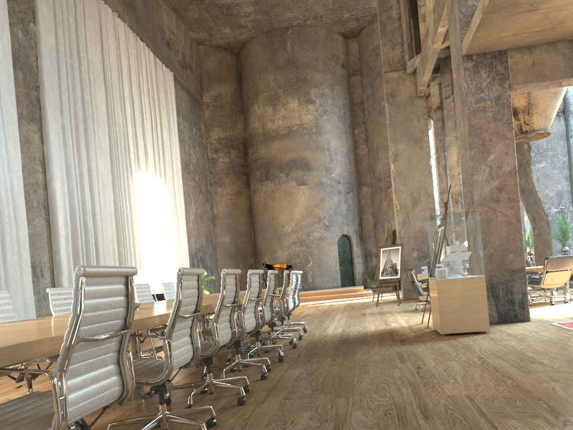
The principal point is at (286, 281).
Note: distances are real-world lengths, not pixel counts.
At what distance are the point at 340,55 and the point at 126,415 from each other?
846 inches

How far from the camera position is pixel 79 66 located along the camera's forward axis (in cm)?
1162

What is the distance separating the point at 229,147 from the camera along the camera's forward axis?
22235mm

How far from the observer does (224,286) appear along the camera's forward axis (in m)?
3.63

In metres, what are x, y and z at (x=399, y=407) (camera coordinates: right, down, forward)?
(0.74, 0.83, 3.23)

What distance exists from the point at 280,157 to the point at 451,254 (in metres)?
12.8

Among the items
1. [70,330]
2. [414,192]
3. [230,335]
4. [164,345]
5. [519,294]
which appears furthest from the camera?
[414,192]

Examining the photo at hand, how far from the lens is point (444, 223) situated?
185 feet

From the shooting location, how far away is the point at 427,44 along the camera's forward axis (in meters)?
11.5

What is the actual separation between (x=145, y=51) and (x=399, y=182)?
8986mm

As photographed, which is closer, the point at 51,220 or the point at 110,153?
the point at 51,220

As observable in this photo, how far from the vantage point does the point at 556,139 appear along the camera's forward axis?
505 inches

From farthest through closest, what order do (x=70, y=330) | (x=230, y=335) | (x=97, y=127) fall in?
(x=97, y=127)
(x=230, y=335)
(x=70, y=330)

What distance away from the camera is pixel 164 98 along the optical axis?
55.1ft

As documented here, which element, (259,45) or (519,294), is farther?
(259,45)

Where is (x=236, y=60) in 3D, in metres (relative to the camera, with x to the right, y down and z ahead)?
(-2.31, -10.34, 22.99)

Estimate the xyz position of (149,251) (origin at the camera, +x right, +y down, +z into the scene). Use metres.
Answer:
(-4.01, -0.87, 14.34)

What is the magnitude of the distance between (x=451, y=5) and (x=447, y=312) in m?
4.69

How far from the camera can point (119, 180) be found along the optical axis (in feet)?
42.5

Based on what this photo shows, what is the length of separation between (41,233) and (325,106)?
47.6ft

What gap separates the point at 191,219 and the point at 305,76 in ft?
26.1

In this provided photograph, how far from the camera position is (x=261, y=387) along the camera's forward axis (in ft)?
13.9

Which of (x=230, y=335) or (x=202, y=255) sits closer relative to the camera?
(x=230, y=335)
